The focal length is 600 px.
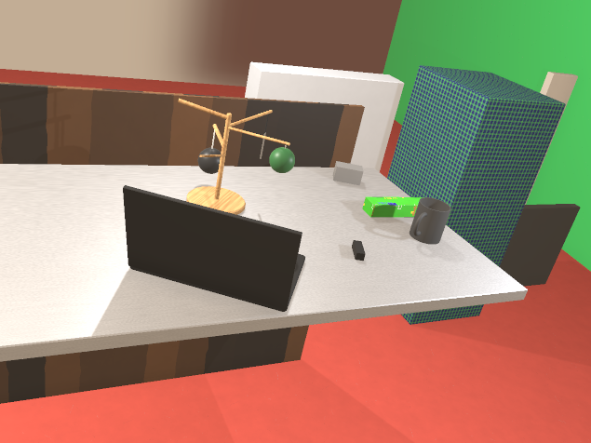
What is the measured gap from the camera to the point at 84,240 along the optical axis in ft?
3.89

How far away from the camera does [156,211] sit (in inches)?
39.89

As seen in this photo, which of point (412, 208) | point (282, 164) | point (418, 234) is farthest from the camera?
point (412, 208)

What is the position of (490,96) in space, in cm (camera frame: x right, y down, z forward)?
(76.6, -49.1, 235.8)

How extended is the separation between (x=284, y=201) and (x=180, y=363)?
3.056 ft

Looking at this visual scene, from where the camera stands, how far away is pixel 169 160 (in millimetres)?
1759

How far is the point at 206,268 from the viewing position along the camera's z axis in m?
1.08

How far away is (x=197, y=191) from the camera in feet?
4.79

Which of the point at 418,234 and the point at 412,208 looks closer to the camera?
the point at 418,234

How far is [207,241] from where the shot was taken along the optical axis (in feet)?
3.38

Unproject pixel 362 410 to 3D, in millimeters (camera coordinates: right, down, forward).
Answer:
(250, 709, 2238)

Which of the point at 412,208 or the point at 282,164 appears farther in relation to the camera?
the point at 412,208

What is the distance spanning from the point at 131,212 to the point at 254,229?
223mm

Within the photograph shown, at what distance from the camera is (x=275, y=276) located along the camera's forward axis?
3.437 feet

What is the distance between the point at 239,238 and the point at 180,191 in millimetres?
514

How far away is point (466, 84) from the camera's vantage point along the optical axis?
248.9 cm

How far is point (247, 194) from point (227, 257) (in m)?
0.51

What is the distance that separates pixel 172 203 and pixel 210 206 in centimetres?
41.0

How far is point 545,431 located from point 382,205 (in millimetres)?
1387

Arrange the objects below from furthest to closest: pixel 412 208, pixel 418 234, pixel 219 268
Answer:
1. pixel 412 208
2. pixel 418 234
3. pixel 219 268

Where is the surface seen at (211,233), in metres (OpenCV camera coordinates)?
(-0.143, 0.020, 1.015)

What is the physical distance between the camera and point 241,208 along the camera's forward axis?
1.43 metres

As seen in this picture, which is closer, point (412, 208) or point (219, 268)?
point (219, 268)
